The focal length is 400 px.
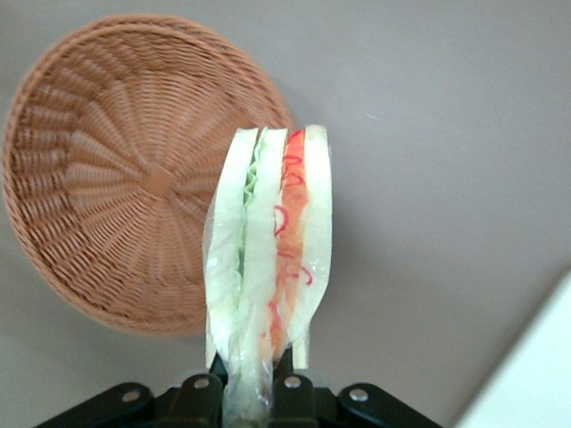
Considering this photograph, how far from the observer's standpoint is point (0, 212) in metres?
0.448

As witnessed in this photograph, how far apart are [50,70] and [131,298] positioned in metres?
0.228

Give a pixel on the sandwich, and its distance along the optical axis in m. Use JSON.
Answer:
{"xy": [271, 250], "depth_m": 0.153}

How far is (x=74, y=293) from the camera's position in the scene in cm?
39.0

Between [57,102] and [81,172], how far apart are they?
7.1cm

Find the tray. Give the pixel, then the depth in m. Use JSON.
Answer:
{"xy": [552, 382], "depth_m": 0.391}

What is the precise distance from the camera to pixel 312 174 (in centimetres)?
16.8

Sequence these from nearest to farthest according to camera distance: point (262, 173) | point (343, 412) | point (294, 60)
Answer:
point (343, 412)
point (262, 173)
point (294, 60)

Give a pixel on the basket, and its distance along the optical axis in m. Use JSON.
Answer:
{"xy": [123, 169], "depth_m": 0.406}

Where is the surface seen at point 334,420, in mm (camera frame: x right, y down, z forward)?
(13, 56, 105)

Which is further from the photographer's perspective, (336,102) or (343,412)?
(336,102)

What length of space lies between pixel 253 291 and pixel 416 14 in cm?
32.8

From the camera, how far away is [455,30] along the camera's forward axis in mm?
359

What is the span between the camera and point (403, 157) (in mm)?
382

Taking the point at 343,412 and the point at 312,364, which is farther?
the point at 312,364

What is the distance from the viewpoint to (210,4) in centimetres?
38.4

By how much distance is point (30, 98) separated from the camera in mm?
367

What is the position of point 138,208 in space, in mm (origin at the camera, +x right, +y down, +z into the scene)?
(-152, -5, 411)

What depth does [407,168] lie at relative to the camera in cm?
38.3

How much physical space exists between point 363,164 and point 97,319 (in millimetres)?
303
